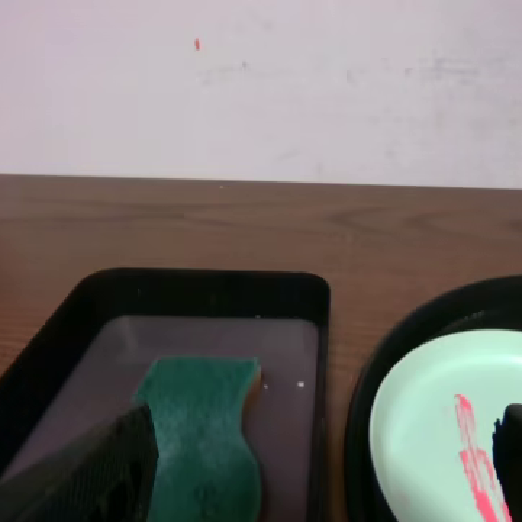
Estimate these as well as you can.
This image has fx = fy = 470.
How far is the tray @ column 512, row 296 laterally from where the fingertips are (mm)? right 154 mm
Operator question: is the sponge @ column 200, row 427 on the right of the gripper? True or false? false
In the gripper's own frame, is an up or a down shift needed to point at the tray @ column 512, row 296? down
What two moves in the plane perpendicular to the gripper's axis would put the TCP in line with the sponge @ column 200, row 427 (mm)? left 68 mm, down 121 mm
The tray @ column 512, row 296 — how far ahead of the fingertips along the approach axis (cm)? 26.8 cm
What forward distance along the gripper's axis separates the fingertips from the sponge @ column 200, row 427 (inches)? 4.7 in
